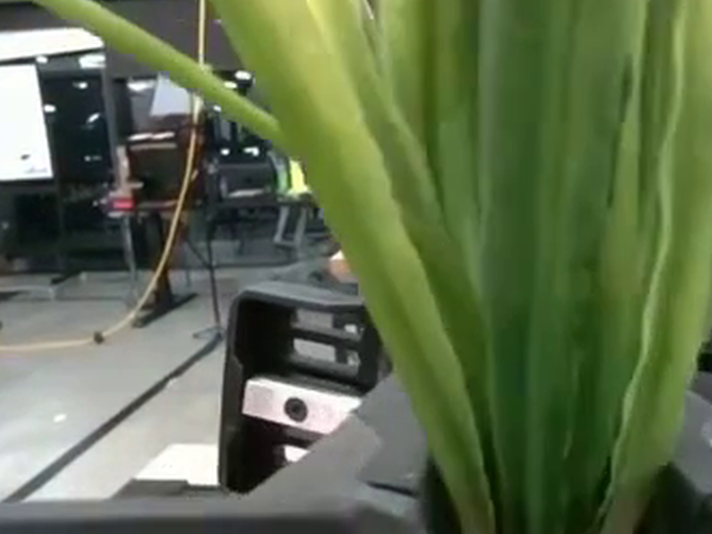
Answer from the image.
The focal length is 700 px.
> Of the surface at (515, 3) and the surface at (73, 215), which lies nearer to the camera?
the surface at (515, 3)
> Give me the depth of the surface at (1, 138).
4.66 m
> camera to the surface at (20, 382) distance pls
3.67 m
> how far away is the surface at (5, 213) from the camera in this shot
4.86 m
> Straight-line distance, the surface at (5, 213) to the surface at (515, 3)?
5.32 m
